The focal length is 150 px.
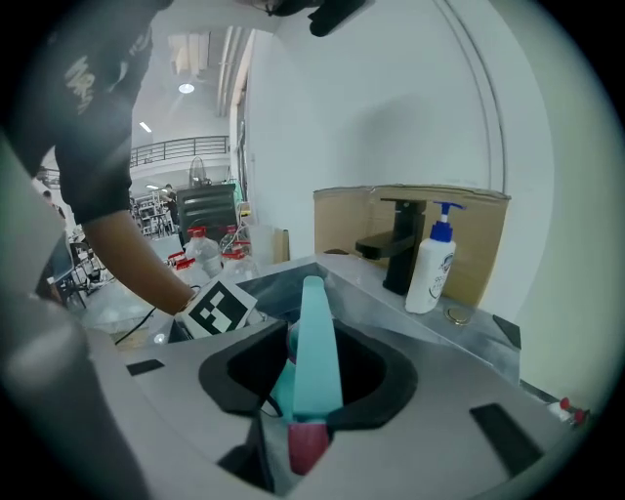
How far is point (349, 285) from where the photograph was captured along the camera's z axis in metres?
0.30

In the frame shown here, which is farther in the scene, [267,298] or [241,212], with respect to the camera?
[241,212]

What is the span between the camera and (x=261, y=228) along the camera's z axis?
1.10 meters

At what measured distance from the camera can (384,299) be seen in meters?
0.24

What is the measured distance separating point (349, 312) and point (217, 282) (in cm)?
27.7

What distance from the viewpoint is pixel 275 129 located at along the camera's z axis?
0.86 m

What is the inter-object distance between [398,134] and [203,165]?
562.6 centimetres

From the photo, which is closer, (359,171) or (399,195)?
(399,195)

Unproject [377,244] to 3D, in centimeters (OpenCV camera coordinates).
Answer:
(8.3, -0.4, 17.2)

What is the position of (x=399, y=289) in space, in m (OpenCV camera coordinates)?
(0.167, 0.078, 0.243)

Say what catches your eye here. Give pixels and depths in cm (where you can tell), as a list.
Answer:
- steel sink (469, 341)
- black faucet (393, 243): 17.2 cm
- white pump bottle (433, 270): 16.3 cm

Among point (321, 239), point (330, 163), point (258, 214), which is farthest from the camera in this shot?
point (258, 214)

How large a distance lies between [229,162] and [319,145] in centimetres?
515.3

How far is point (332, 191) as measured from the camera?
0.51m

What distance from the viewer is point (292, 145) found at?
71.3cm

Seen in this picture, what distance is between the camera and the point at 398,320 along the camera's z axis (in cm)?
20.7

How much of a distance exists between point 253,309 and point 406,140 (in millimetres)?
459

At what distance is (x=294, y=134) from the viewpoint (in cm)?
66.9
